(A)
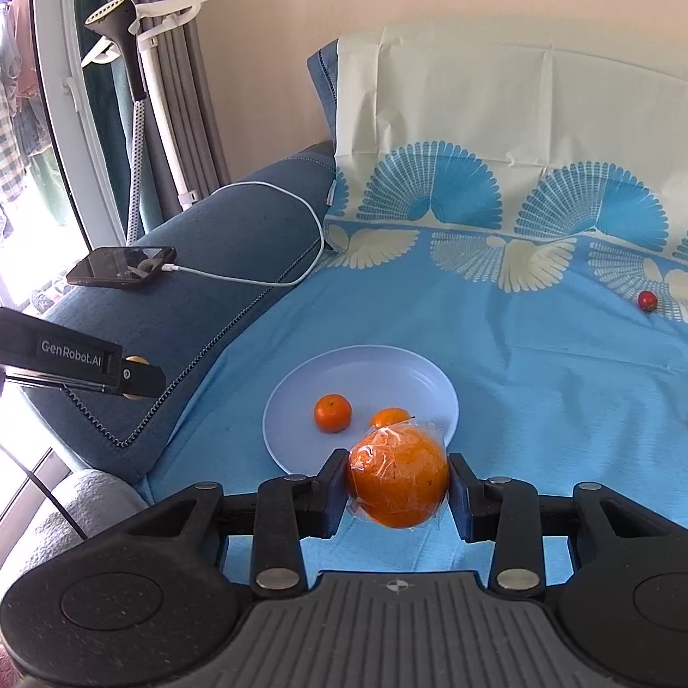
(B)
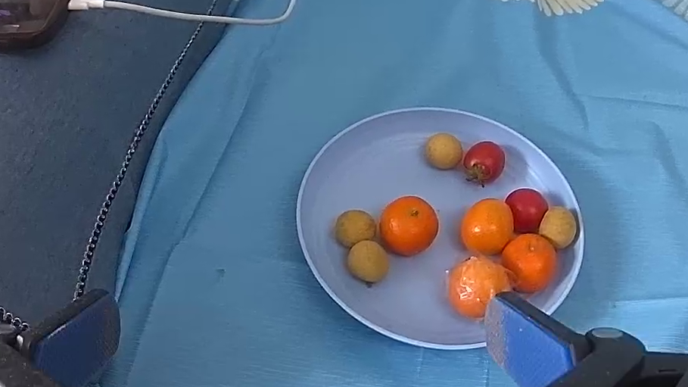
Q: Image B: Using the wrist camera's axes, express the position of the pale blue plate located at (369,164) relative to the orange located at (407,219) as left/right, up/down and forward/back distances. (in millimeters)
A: left by 18 millimetres, up by 35 millimetres, forward by 58 millimetres
